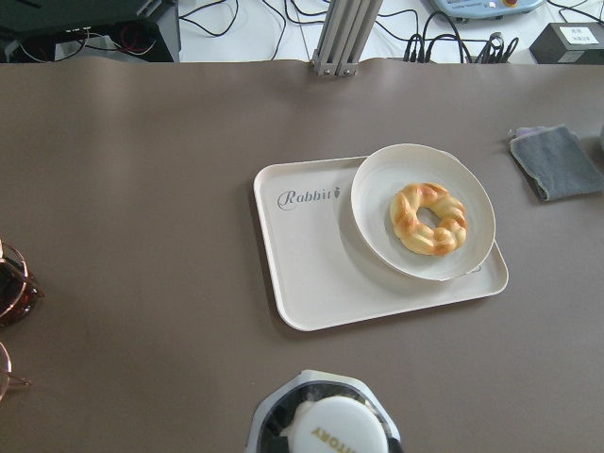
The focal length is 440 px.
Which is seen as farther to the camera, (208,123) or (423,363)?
(208,123)

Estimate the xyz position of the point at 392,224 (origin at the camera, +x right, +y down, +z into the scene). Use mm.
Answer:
(116, -6, 570)

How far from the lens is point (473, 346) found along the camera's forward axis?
1.718 feet

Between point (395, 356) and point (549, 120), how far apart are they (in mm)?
500

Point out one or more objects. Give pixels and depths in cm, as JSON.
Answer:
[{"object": "cap", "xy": [340, 428], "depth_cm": 15.1}, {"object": "tray", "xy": [311, 275], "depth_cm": 52.1}]

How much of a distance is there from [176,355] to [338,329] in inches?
7.03

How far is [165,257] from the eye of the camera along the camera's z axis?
49.9 centimetres

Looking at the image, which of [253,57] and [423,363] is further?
[253,57]

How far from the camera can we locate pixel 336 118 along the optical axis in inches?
25.14

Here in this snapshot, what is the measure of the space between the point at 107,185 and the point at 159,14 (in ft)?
0.946

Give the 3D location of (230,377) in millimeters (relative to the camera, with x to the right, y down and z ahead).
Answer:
(-74, 155, 456)

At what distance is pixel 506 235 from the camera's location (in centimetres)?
60.6

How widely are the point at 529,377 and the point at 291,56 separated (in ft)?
2.151

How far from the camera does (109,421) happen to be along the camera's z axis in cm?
41.7

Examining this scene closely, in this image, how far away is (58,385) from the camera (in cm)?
42.2

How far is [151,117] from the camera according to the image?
0.578 m

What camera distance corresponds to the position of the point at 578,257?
0.614 meters

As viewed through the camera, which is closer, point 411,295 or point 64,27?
point 411,295
